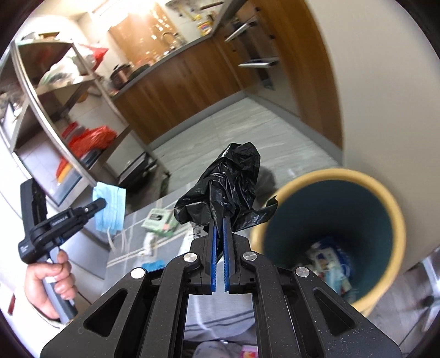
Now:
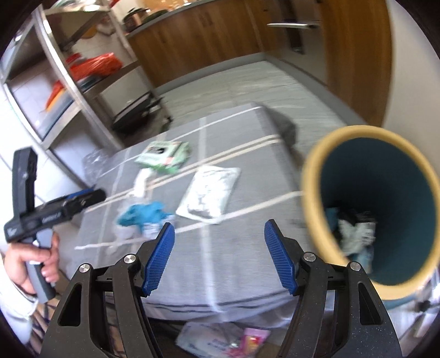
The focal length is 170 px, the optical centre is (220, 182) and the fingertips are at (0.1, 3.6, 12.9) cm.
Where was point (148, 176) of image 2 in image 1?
[152, 238]
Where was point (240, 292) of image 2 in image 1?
[216, 315]
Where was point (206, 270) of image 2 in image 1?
[195, 302]
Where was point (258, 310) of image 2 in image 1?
[234, 327]
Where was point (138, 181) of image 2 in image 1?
[146, 242]
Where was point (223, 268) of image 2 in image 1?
[205, 300]
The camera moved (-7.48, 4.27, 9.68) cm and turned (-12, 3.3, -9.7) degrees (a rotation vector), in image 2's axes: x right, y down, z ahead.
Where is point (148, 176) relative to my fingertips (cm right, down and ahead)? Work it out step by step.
In image 1: (152, 238)
Lens distortion: too large to triangulate
Depth by eye ~ 32.7 cm
Right of the camera ~ -14.8 cm
Down from the camera ~ -1.2 cm
From the fingertips = (right, down, depth) - fingertips = (-14.8, -1.2, 32.7) - (0.1, 3.6, 12.9) = (-14.9, -4.8, 19.8) cm
Is that point where the fingertips would close? no
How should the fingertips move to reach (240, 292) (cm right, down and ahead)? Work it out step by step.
In image 1: (216, 315)
Lens distortion: too large to triangulate
Depth by eye ~ 15.7 cm
Right of the camera ~ 2.2 cm
Down from the camera ~ 12.2 cm
From the fingertips = (right, down, depth) - fingertips = (2.2, 12.2, 15.7) - (0.1, 3.6, 12.9) = (2.1, 8.6, 2.8) cm
Is that point where the fingertips would close? no
